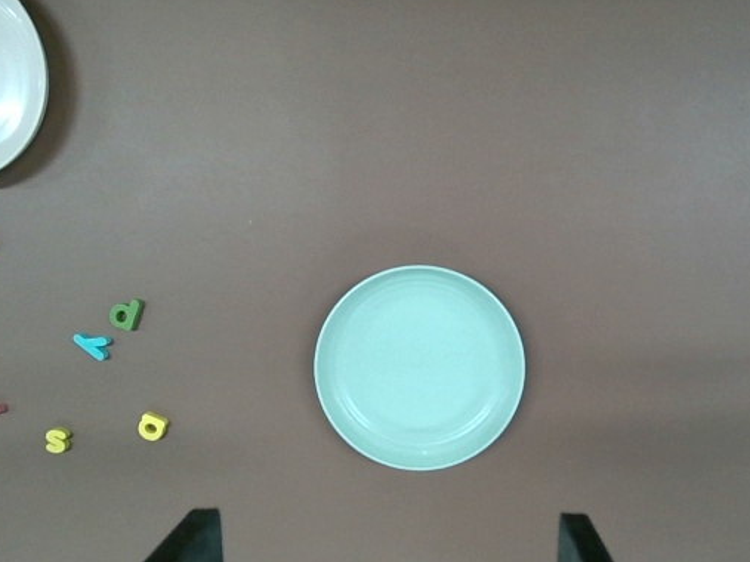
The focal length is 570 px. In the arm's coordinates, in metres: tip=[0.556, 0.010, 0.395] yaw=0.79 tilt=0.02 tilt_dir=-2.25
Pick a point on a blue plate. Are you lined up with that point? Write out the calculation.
Blue plate: at (420, 352)
Spot straight below the gripper: (424, 331)
Error right in the image ≈ -0.003 m
Error up in the image ≈ -0.021 m
Image right, in the arm's axes = (cos(yaw), sin(yaw)) = (cos(0.79), sin(0.79)) = (0.704, 0.710)
Image up, in the arm's axes = (-sin(yaw), cos(yaw)) = (-0.710, 0.704)
Move = error right · image right + error up · image up = -0.003 · (0.704, 0.710) + (-0.021) · (-0.710, 0.704) = (0.013, -0.017) m
Target = tip + move = (0.556, 0.010) + (0.013, -0.017) = (0.569, -0.007) m
Distance to move = √(0.013² + (-0.017)²) = 0.021 m
Lined up (within 0.02 m)? 0.021 ≥ 0.02, so no
